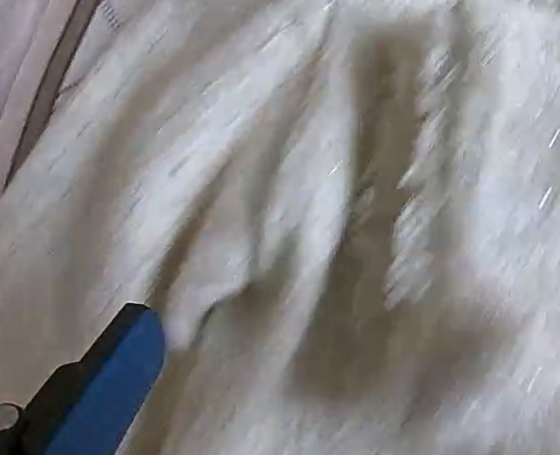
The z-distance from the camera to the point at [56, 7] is 29 centimetres.
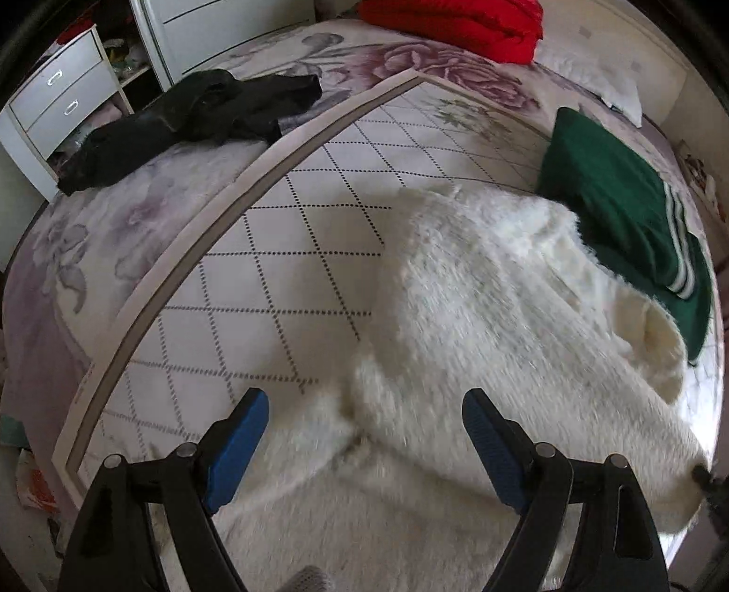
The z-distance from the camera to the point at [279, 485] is 17 centimetres.
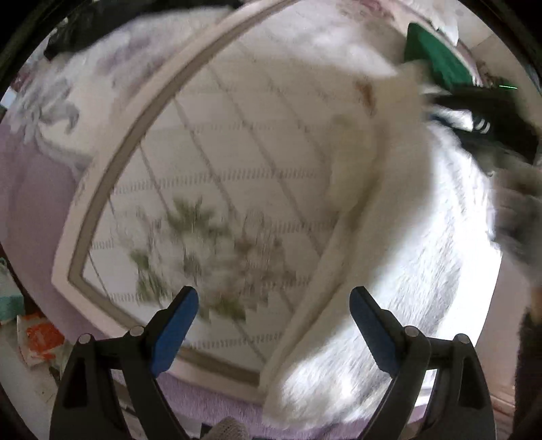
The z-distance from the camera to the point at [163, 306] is 18 centimetres.
